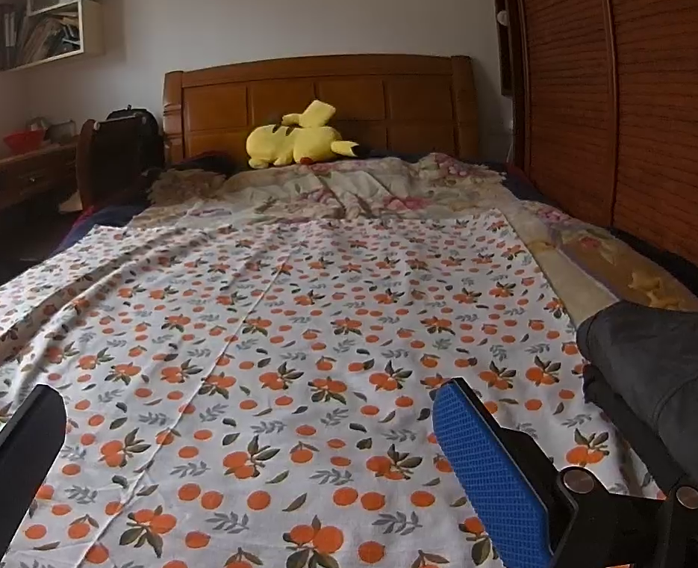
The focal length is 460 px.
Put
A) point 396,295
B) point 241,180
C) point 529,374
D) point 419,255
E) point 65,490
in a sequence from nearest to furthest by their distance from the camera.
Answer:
point 65,490, point 529,374, point 396,295, point 419,255, point 241,180

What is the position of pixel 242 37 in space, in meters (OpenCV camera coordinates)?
(-0.463, -1.165, 1.908)

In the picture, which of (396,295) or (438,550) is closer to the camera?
(438,550)

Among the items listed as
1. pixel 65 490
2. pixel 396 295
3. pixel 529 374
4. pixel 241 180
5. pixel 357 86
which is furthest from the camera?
pixel 357 86

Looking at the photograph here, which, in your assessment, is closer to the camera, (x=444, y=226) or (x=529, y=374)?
(x=529, y=374)

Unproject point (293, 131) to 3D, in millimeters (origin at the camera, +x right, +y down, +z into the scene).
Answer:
(-219, -637, 1847)

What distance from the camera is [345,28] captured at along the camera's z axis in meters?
1.910

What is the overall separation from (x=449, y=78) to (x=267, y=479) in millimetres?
1988

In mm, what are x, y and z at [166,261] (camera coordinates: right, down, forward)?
(-404, -49, 960)

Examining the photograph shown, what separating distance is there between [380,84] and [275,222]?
1.053m

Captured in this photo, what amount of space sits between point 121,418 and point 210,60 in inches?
77.31

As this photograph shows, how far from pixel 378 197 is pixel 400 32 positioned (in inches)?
38.25

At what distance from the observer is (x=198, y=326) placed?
695 mm

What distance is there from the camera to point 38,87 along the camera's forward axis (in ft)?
6.289

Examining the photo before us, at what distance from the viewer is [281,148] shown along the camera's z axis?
1.804 metres

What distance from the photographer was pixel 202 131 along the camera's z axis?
1957 millimetres

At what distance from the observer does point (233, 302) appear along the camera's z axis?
0.778 m

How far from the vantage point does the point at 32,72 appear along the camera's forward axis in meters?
1.874

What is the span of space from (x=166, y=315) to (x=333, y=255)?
390 millimetres

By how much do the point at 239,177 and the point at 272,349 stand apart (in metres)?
1.257

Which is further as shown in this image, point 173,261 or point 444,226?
point 444,226

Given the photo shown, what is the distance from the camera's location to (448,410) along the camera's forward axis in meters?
0.115

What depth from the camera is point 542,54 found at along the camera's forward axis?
4.605 ft
